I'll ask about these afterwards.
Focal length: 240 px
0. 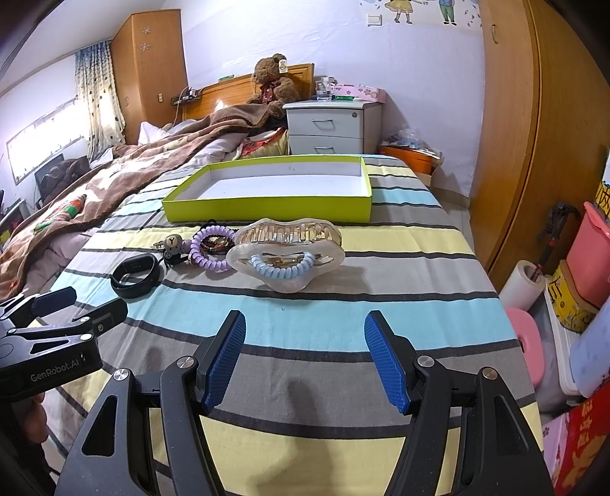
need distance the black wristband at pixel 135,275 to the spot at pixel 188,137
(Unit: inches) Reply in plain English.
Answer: From the black wristband at pixel 135,275 to the spot at pixel 188,137 it is 45.9 inches.
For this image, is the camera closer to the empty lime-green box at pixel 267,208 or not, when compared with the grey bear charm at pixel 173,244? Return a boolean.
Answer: false
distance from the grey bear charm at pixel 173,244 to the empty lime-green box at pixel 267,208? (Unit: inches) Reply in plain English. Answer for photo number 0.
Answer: The direct distance between the grey bear charm at pixel 173,244 and the empty lime-green box at pixel 267,208 works out to 4.3 inches.
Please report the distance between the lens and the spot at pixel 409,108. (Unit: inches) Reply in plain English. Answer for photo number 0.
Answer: The camera is separated from the spot at pixel 409,108 by 42.2 inches.
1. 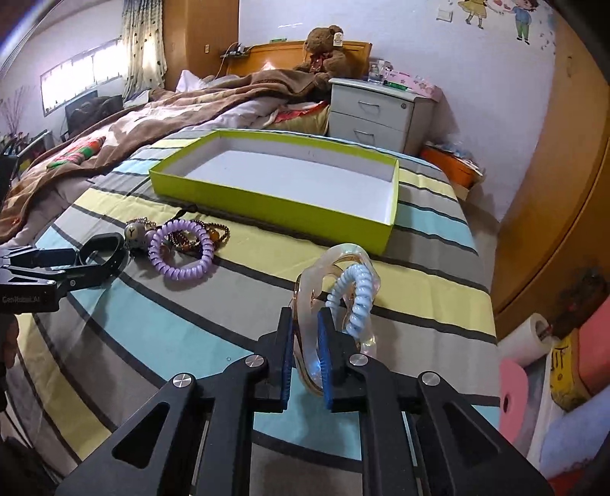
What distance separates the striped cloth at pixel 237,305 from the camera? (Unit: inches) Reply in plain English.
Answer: The estimated depth of the striped cloth at pixel 237,305 from the camera is 6.1 inches.
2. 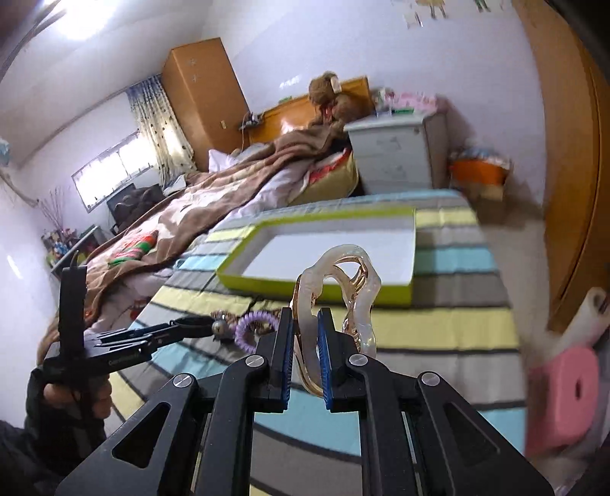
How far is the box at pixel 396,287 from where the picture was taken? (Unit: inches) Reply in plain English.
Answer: The box at pixel 396,287 has a depth from the camera of 8.4 inches.
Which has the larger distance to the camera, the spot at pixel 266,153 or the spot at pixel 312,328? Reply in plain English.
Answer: Between the spot at pixel 266,153 and the spot at pixel 312,328, the one lying at greater depth is the spot at pixel 266,153.
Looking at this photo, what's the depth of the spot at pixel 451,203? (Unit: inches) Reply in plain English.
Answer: From where the picture was taken, the spot at pixel 451,203 is about 13.4 inches away.
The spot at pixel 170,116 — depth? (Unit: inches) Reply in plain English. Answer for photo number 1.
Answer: The spot at pixel 170,116 is at a depth of 31.2 inches.
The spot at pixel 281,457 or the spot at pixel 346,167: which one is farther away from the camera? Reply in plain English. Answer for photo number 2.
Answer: From the camera's viewpoint, the farther of the spot at pixel 281,457 and the spot at pixel 346,167 is the spot at pixel 346,167.
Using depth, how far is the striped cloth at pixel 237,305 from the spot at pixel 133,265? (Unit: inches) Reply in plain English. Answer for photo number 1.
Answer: In the real scene, the striped cloth at pixel 237,305 and the spot at pixel 133,265 are separated by 4.4 inches, point to point.
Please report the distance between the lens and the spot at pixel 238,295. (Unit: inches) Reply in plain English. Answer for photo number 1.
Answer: As far as I can tell, the spot at pixel 238,295 is 6.3 inches from the camera.
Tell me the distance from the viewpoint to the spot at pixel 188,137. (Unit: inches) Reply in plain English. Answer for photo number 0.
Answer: The spot at pixel 188,137 is at a depth of 41.8 inches.
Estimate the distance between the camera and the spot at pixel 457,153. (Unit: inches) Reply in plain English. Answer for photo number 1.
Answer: Seen from the camera, the spot at pixel 457,153 lies at a depth of 36.6 inches.
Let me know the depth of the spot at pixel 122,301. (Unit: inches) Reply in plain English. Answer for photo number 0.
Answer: The camera sees the spot at pixel 122,301 at a depth of 5.3 inches.
